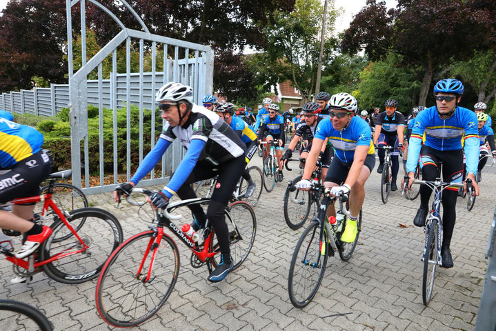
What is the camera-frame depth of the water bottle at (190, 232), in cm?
316.1
